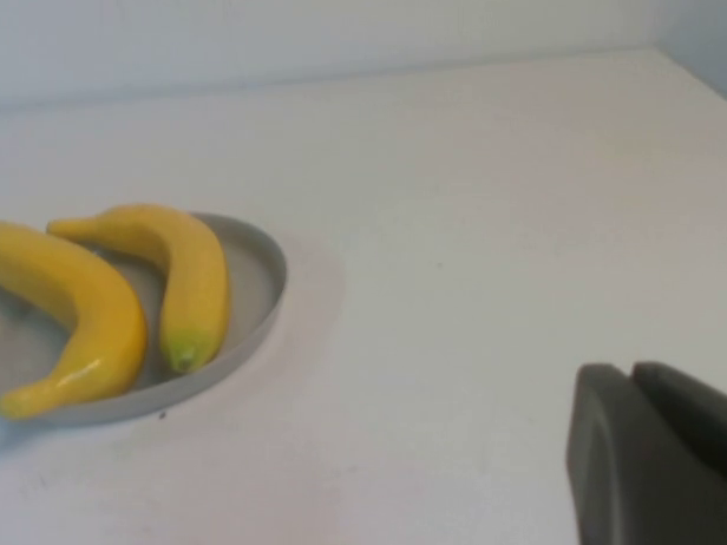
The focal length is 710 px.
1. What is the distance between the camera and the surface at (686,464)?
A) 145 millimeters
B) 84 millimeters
B) 84 millimeters
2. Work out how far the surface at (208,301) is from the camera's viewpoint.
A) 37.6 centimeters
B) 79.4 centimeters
A) 37.6 centimeters
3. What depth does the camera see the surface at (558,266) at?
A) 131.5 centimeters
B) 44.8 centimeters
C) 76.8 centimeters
B) 44.8 centimeters
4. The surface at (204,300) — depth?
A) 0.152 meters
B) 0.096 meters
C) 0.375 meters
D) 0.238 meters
C) 0.375 meters
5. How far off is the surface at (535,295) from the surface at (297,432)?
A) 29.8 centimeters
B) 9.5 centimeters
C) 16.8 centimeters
C) 16.8 centimeters
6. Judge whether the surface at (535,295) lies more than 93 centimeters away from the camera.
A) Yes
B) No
B) No
